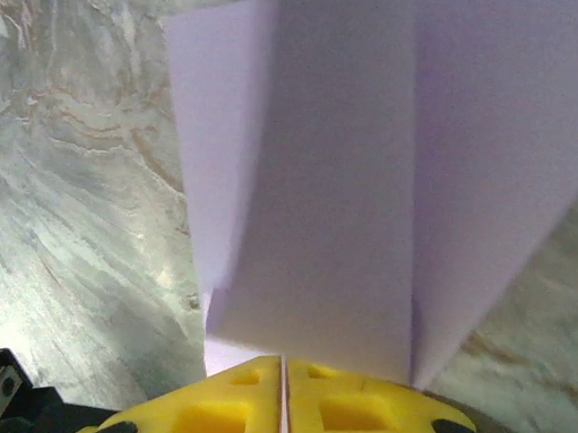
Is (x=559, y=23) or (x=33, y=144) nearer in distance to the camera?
(x=559, y=23)

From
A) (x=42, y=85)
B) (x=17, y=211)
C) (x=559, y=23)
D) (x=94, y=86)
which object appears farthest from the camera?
(x=17, y=211)

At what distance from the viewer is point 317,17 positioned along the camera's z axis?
69 millimetres

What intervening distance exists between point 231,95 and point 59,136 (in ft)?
0.330

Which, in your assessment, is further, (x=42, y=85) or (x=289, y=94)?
(x=42, y=85)

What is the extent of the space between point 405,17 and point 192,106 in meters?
0.053

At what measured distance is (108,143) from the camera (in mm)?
132

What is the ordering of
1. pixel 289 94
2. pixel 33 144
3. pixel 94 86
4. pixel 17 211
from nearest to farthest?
1. pixel 289 94
2. pixel 94 86
3. pixel 33 144
4. pixel 17 211

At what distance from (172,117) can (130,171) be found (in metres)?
0.031

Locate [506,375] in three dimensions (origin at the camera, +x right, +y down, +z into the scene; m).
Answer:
(0.032, 0.023, 0.065)

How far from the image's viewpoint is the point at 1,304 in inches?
13.05

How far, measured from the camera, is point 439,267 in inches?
2.63

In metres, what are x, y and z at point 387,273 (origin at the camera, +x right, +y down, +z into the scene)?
(0.016, 0.009, 0.073)

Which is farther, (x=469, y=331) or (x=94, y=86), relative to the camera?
(x=94, y=86)

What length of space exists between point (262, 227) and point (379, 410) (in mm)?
41

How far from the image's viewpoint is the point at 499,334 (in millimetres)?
64

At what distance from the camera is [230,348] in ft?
0.373

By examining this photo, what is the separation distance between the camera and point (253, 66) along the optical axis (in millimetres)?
81

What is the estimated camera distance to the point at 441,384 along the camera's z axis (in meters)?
0.073

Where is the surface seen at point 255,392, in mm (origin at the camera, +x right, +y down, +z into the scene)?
(-6, 29, 73)

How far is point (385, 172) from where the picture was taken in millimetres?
68

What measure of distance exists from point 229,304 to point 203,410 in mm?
38

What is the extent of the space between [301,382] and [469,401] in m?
0.027
